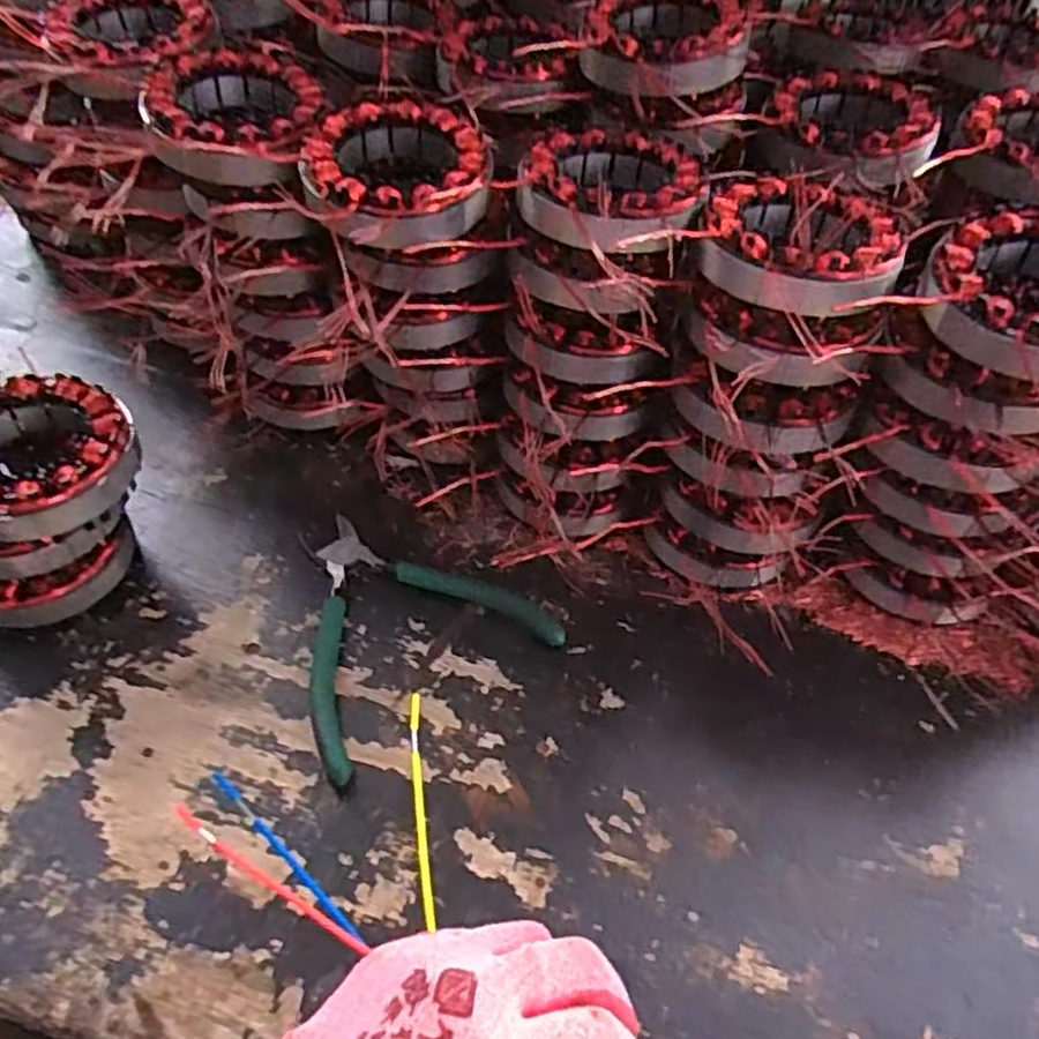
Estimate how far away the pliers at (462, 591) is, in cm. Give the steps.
Opposite edges: (338, 515), (340, 794)
Physical size parallel to the image plane ≈ 14.6 cm
Size in the image = √((340 − 338)² + (794 − 515)²) = 279 px
Focal length ≈ 790 px
Distance = focal length × physical size ÷ size in the image = 790 × 14.6 ÷ 279 = 41.3 cm
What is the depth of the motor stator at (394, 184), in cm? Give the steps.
Opposite edges: (297, 172), (491, 172)
Physical size parallel to the image plane ≈ 9.2 cm
Size in the image = 491 − 297 = 194 px
Distance = focal length × physical size ÷ size in the image = 790 × 9.2 ÷ 194 = 37.5 cm
